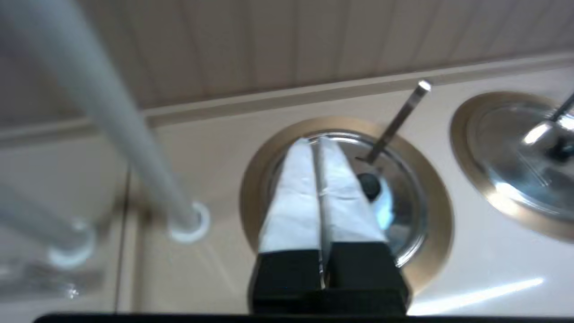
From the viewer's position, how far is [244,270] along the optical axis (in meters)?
0.357

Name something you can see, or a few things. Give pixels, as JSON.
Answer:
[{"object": "lid", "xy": [399, 198]}]
